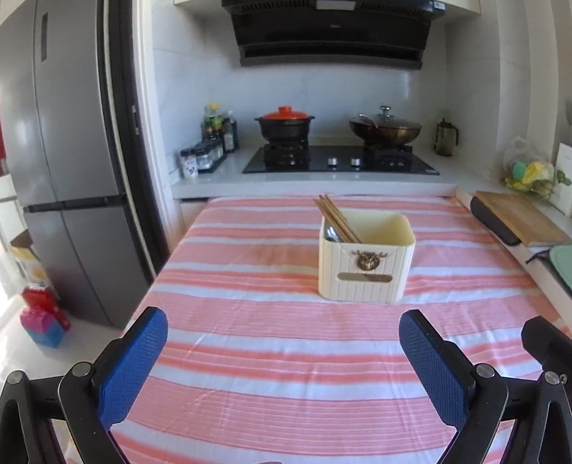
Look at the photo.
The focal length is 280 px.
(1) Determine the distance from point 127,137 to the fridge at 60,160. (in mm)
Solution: Around 408 millimetres.
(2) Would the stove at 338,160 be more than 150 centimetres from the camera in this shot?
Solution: No
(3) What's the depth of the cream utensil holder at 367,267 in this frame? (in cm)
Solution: Roughly 44 centimetres from the viewpoint.
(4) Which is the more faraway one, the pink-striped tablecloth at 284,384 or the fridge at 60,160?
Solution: That's the fridge.
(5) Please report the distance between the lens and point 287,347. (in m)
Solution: Looks like 0.40 metres.
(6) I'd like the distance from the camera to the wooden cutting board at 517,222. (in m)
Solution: 0.55 metres.
